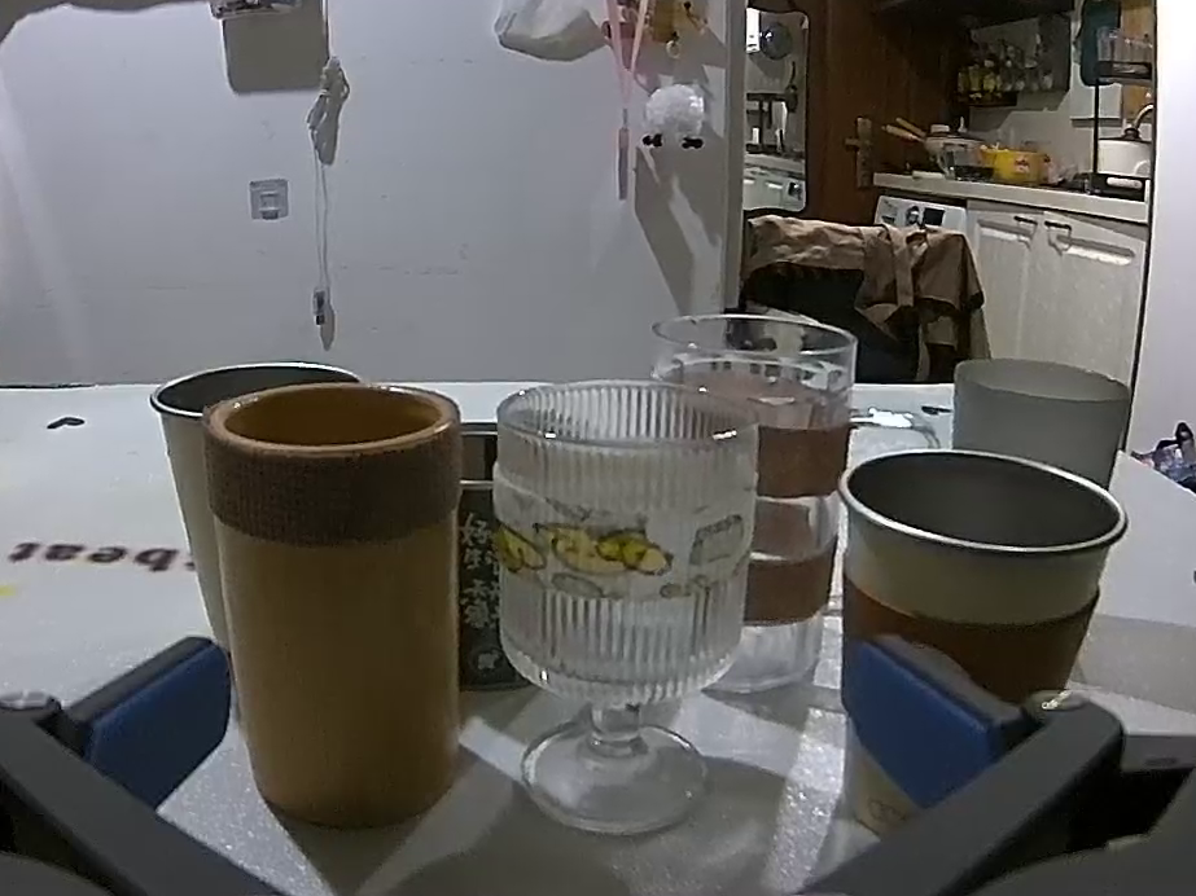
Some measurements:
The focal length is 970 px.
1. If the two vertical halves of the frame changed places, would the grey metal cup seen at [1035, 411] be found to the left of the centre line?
Yes.
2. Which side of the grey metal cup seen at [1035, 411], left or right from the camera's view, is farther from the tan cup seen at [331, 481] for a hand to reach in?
Right.
